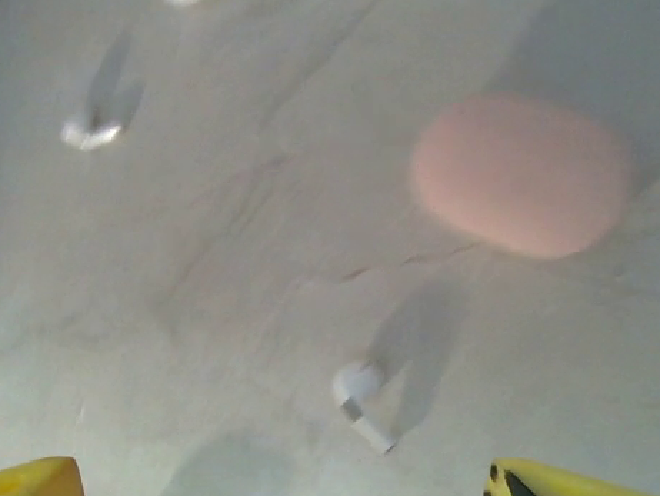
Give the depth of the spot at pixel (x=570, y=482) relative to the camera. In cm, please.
8.2 cm
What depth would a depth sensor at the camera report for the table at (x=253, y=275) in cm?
22.6 cm
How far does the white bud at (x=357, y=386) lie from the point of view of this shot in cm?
19.9 cm
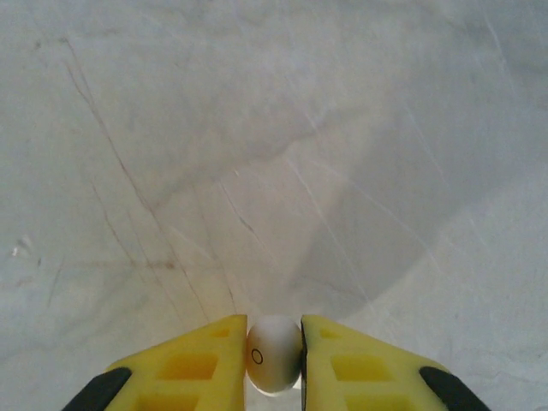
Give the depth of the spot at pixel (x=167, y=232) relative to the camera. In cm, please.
8.9 cm
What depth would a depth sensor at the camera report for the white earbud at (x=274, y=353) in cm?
8.4 cm
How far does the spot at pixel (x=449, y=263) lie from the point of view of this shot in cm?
11.6 cm
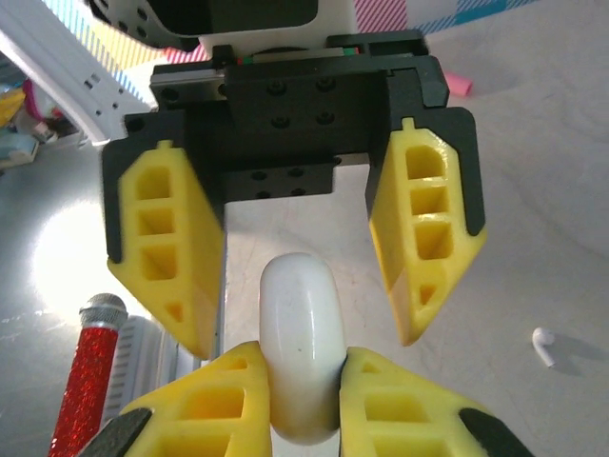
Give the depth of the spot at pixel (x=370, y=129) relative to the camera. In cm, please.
14.0 cm
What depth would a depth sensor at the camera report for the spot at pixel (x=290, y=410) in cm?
7.8 cm
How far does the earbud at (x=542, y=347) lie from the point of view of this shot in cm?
31.9 cm
